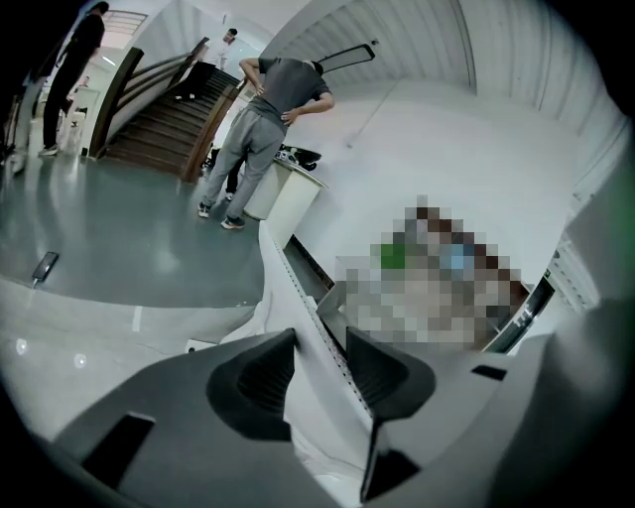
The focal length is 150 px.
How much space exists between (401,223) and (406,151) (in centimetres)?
63.6

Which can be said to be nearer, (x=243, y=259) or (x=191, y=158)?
(x=243, y=259)

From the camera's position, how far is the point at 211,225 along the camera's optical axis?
1.075 meters

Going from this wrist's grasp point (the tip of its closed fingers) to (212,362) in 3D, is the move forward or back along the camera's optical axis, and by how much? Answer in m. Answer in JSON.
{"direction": "back", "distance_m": 0.061}

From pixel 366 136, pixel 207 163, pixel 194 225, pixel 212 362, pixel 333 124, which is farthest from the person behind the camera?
pixel 207 163

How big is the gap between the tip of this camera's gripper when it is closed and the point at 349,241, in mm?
1176

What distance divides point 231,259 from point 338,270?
0.847 meters

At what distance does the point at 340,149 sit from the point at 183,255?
1.717 metres

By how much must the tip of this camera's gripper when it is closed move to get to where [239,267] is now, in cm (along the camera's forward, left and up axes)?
(80.2, 51.7, -3.5)

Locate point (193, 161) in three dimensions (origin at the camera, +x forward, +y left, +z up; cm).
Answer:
(128.0, 143.9, 108.3)

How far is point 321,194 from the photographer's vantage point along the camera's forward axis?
1517 mm

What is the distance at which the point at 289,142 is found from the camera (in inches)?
86.84

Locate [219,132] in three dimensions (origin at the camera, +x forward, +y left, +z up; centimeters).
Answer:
(252.2, 226.2, 281.8)

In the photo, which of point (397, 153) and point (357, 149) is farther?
point (357, 149)

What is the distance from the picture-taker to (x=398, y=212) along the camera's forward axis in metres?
1.001

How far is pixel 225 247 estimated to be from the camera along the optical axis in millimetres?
984

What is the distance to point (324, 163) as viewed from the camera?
1.560m

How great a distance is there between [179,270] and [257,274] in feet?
1.550

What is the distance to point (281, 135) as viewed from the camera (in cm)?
96.1

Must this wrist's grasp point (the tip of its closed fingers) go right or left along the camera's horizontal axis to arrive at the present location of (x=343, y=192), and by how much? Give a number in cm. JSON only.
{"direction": "right", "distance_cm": 23.9}

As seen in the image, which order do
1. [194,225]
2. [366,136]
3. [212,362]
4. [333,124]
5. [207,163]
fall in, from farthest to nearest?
[207,163] > [333,124] > [366,136] > [194,225] > [212,362]

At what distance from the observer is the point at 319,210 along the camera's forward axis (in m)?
1.510

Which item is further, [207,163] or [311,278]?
[207,163]

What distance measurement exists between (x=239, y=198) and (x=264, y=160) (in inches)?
14.90

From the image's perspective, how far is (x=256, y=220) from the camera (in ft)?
5.388

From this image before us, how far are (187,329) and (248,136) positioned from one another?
1254 mm

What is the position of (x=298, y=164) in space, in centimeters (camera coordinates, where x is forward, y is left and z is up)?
(130.4, 18.6, 86.2)
